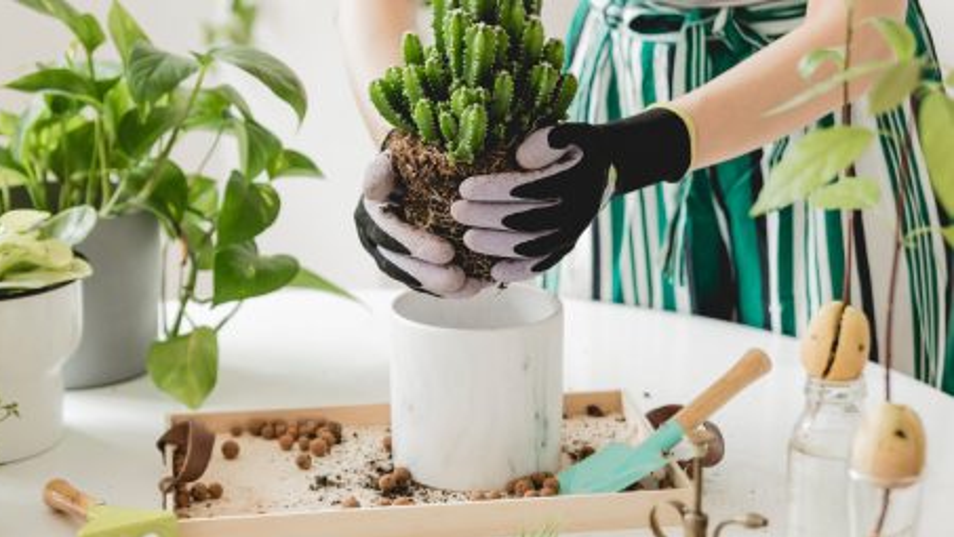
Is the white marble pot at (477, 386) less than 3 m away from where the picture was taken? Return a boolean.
True
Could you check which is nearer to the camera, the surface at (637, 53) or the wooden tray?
The wooden tray
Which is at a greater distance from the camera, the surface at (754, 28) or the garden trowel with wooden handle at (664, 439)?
The surface at (754, 28)
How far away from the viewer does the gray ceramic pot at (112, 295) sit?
2.0 m
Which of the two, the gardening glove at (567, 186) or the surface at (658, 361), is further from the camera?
The surface at (658, 361)
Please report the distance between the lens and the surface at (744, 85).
1.9 m
